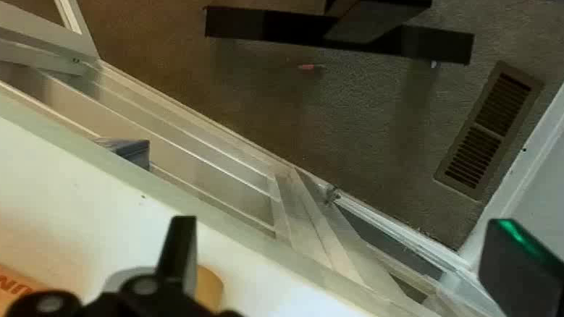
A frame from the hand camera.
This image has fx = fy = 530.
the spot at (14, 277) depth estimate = 28 cm
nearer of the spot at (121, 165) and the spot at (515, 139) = the spot at (121, 165)
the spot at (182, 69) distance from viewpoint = 146 cm
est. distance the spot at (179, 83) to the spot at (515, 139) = 93 cm
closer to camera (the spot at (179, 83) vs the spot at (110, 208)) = the spot at (110, 208)
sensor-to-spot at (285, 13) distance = 136 cm
